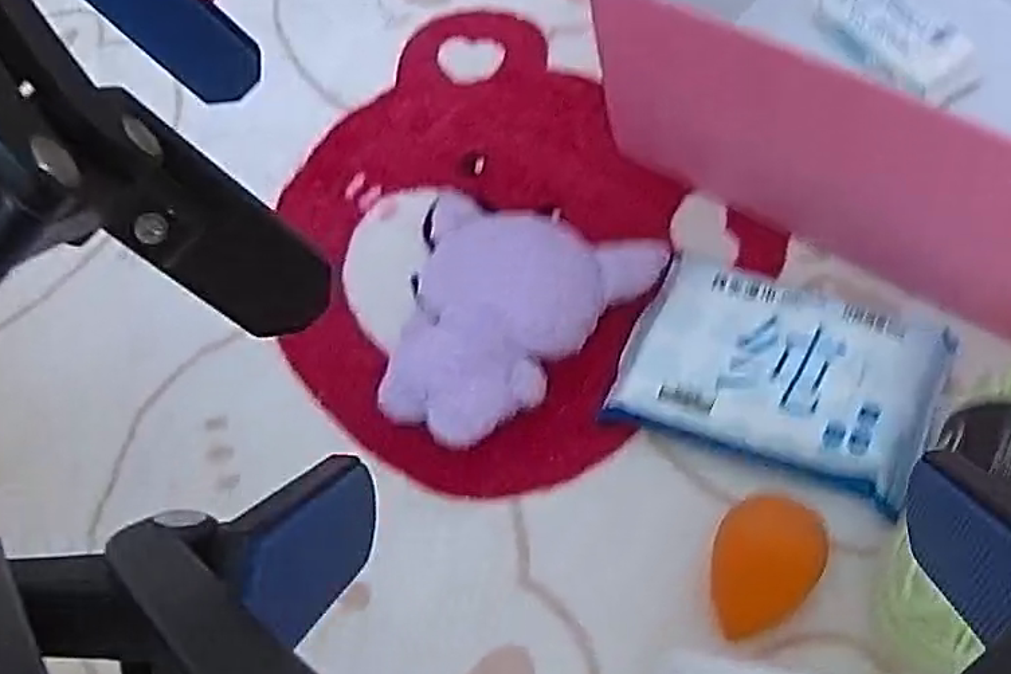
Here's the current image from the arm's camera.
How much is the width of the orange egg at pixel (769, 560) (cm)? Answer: 4.1
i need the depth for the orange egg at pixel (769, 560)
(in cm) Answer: 32.3
